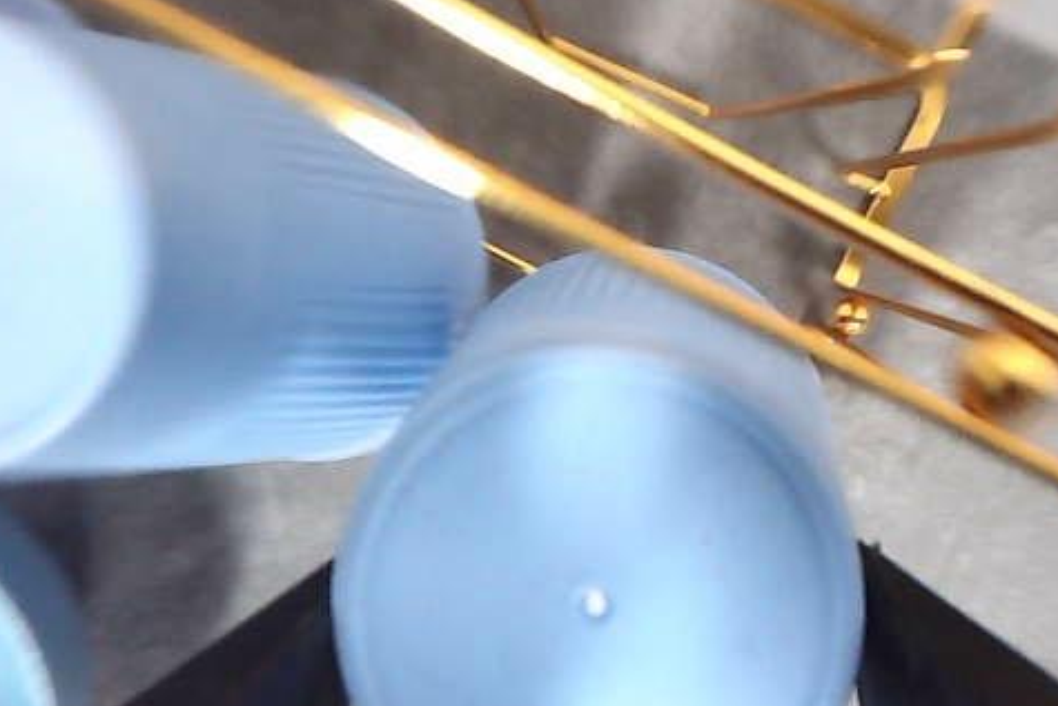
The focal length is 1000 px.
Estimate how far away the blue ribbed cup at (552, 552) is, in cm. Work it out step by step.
Physical span ≈ 5.3 cm
Edges: (376, 465), (847, 700)
Span in pixels = √((847 - 376)² + (700 - 465)²) = 526 px
Depth = focal length × physical span / span in pixels = 1000 × 5.3 / 526 = 10.1 cm
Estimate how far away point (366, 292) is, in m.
0.16
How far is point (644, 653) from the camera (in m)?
0.10
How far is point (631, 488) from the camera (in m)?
0.10
